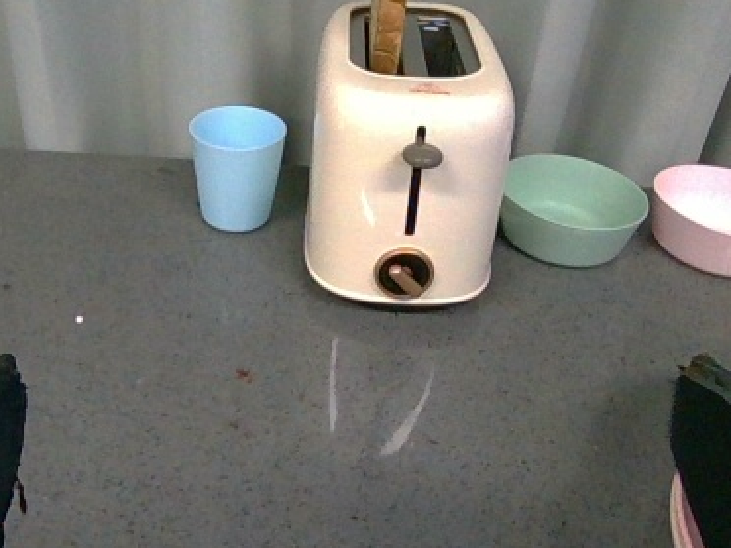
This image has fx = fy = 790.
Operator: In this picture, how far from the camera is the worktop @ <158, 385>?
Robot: 48.8 cm.
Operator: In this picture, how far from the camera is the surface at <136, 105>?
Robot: 73.0 cm.
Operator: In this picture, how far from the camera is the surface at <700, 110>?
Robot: 70.0 cm.
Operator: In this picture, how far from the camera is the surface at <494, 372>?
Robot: 53.3 cm.
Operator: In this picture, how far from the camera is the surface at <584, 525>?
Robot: 44.0 cm.
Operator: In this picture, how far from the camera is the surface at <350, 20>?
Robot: 60.4 cm.
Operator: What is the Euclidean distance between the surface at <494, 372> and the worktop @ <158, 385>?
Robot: 21.8 cm.
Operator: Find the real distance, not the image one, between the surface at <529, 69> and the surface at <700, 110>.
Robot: 15.1 cm.
